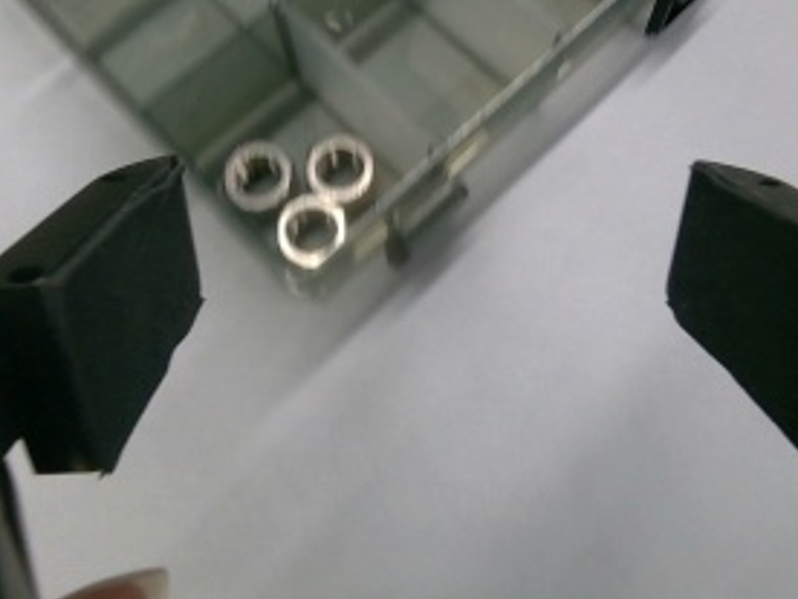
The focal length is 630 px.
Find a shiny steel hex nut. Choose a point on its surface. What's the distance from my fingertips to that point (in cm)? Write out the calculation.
Where the fingertips would meet: at (426, 227), depth: about 10.8 cm
Shiny steel hex nut: at (255, 166), depth: about 19.4 cm
Ahead = object depth - fingertip depth = 19.4 - 10.8 = 8.6 cm
Right of the fingertips: about -4.9 cm
Down from the fingertips: about -2.3 cm
Straight-line distance = sqrt(ahead^2 + right^2 + down^2) = sqrt(8.6^2 + (-4.9)^2 + (-2.3)^2) = 10.2 cm
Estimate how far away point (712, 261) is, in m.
0.093
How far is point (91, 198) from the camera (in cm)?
8.3
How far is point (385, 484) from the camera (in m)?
0.176
